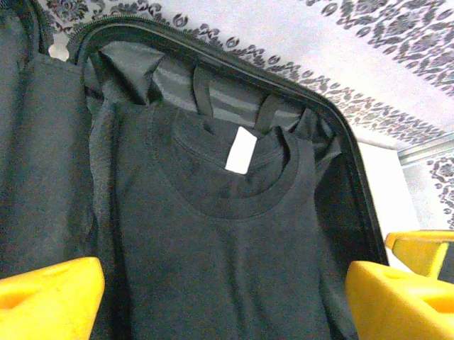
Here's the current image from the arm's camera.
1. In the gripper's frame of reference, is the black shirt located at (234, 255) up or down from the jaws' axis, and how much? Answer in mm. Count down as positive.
114
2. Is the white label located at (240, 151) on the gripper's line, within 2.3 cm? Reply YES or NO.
NO
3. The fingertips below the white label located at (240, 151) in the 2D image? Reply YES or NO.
YES
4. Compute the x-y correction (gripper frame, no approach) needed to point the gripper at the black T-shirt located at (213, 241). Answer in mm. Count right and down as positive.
(-10, 98)
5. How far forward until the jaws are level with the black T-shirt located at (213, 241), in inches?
5.3
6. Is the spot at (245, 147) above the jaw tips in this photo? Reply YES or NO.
YES
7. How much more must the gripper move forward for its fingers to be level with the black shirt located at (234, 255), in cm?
13.4
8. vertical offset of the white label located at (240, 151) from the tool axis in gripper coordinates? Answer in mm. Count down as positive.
38
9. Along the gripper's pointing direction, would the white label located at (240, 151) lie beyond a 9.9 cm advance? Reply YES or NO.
YES
